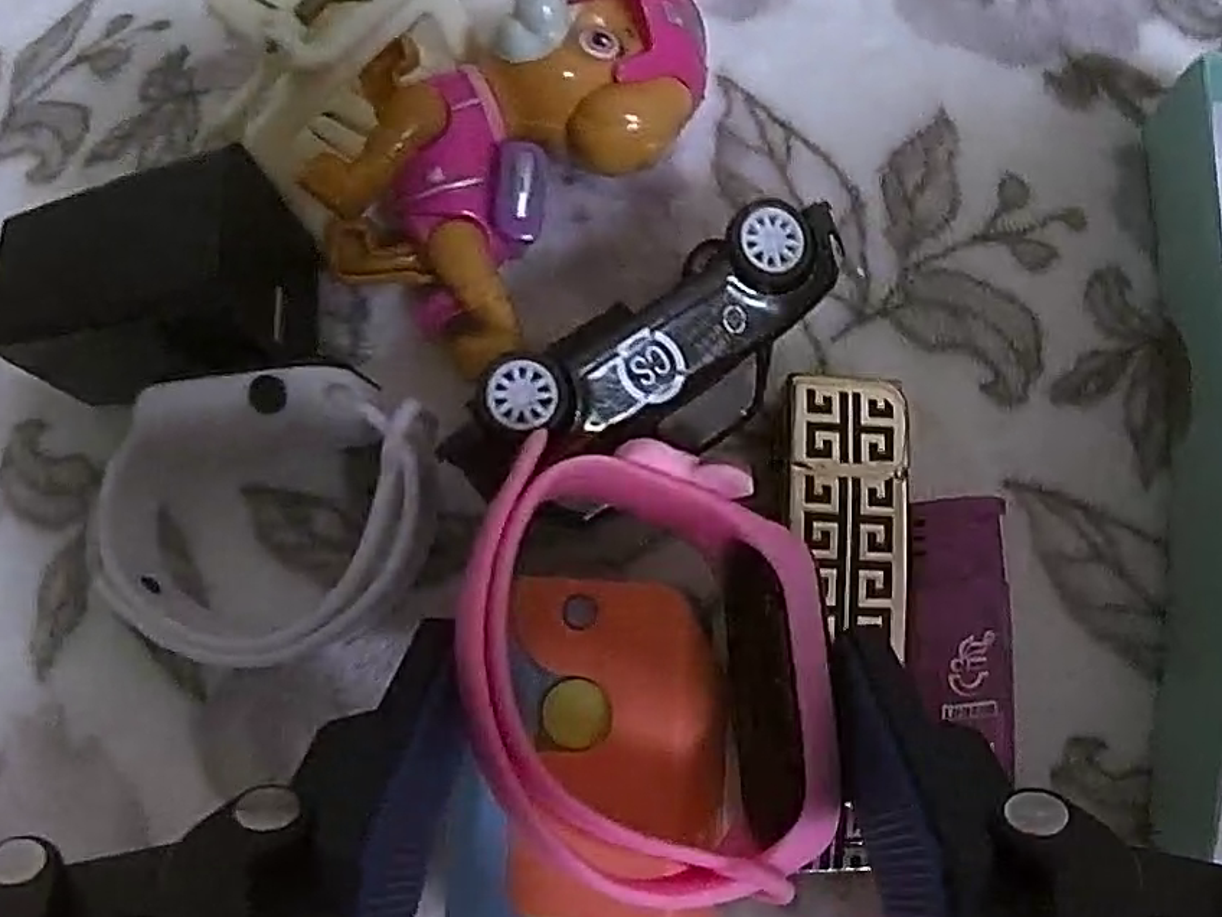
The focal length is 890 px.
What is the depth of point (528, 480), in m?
0.114
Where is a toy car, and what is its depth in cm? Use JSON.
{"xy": [621, 371], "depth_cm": 12.6}
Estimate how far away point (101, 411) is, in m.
0.153
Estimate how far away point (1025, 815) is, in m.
0.073
